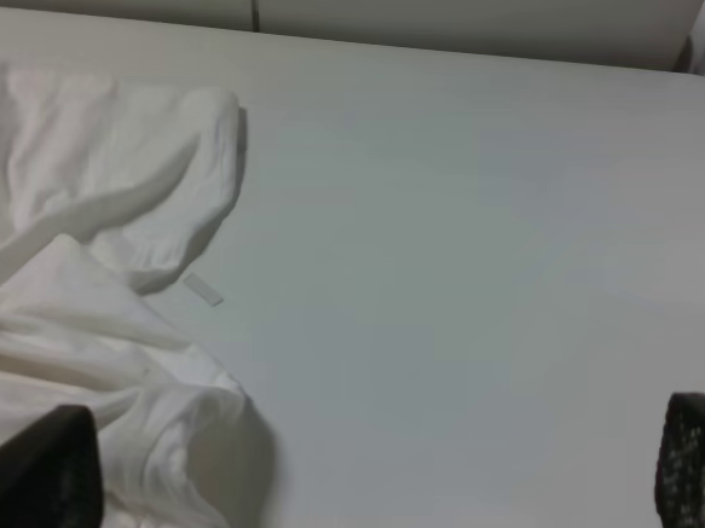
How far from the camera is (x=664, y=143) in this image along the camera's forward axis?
0.625m

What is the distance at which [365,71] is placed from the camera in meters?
0.663

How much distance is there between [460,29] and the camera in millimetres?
720

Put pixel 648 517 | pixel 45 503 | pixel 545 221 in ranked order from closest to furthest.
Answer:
1. pixel 45 503
2. pixel 648 517
3. pixel 545 221

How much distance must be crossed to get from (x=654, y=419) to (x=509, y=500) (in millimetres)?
106

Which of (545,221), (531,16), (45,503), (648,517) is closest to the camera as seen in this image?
(45,503)

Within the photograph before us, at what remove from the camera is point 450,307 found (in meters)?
0.474

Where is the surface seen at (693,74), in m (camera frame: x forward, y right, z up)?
(0.748, 0.344, 0.192)

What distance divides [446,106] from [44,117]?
1.066ft

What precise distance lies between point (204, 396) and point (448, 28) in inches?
19.67

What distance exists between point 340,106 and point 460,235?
0.566 ft

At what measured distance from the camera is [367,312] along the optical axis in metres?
0.466

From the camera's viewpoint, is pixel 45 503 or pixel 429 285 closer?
pixel 45 503

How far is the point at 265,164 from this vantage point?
56.1 centimetres

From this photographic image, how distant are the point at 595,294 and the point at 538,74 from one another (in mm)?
274

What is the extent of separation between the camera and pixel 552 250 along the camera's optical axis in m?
0.520

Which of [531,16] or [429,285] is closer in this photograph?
[429,285]

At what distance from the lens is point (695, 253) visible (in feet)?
1.740

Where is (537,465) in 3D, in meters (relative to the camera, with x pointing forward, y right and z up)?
(0.398, 0.099, -0.109)

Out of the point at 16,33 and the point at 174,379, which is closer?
the point at 174,379

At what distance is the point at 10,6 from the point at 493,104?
0.484m

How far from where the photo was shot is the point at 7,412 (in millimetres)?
352

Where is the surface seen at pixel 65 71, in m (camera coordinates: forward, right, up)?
(0.619, -0.238, 0.160)
